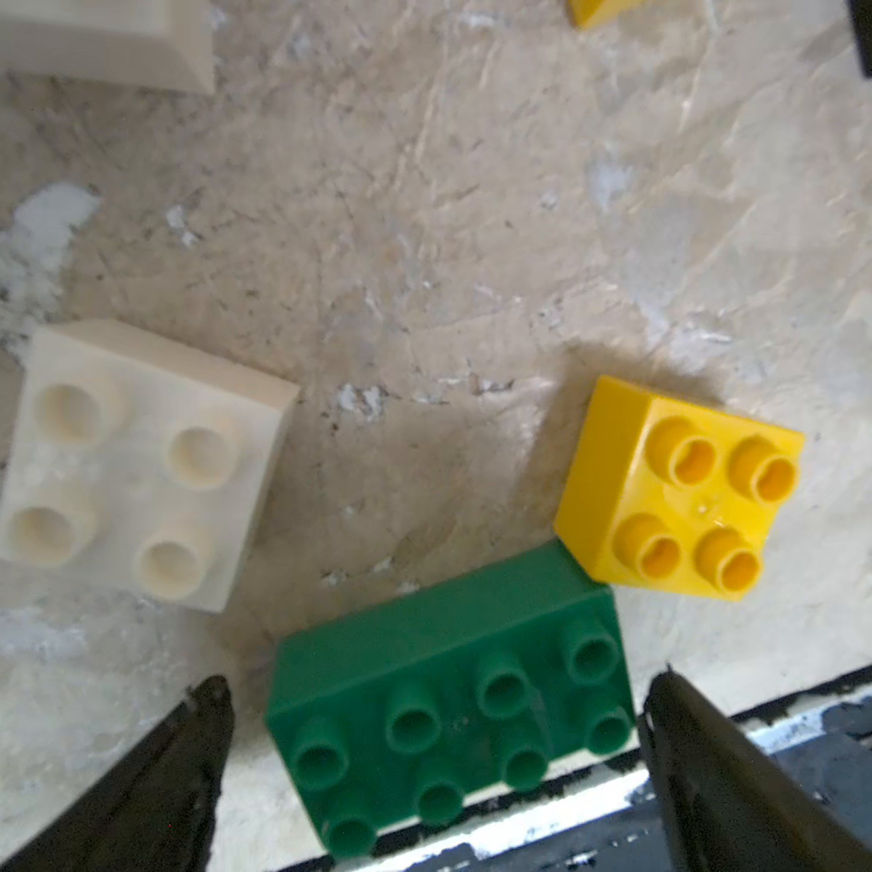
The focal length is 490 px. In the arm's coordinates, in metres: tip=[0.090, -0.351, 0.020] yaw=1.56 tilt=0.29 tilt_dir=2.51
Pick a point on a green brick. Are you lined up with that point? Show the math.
Green brick: at (433, 697)
Where the gripper would land: (449, 704)
Error right in the picture ≈ -0.004 m
Error up in the picture ≈ 0.009 m
Picture right, in the arm's axes = (cos(yaw), sin(yaw)) = (cos(1.56), sin(1.56)) = (0.011, 1.000)
Picture up, in the arm's axes = (-sin(yaw), cos(yaw)) = (-1.000, 0.011)
Move = error right · picture right + error up · picture up = -0.004 · (0.011, 1.000) + 0.009 · (-1.000, 0.011) = (-0.009, -0.004) m
Target = tip + move = (0.090, -0.351) + (-0.009, -0.004) = (0.081, -0.355) m
Length of the move = √((-0.009)² + (-0.004)²) = 0.010 m
Lined up (within 0.02 m)? 0.010 < 0.02, so yes
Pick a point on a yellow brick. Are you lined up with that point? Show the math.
Yellow brick: at (680, 482)
Where the gripper would land: (449, 704)
Error right in the picture ≈ 0.037 m
Error up in the picture ≈ 0.044 m
Picture right, in the arm's axes = (cos(yaw), sin(yaw)) = (cos(1.56), sin(1.56)) = (0.011, 1.000)
Picture up, in the arm's axes = (-sin(yaw), cos(yaw)) = (-1.000, 0.011)
Move = error right · picture right + error up · picture up = 0.037 · (0.011, 1.000) + 0.044 · (-1.000, 0.011) = (-0.044, 0.037) m
Target = tip + move = (0.090, -0.351) + (-0.044, 0.037) = (0.046, -0.314) m
Length of the move = √((-0.044)² + 0.037²) = 0.057 m
Lined up (within 0.02 m)? 0.057 ≥ 0.02, so no
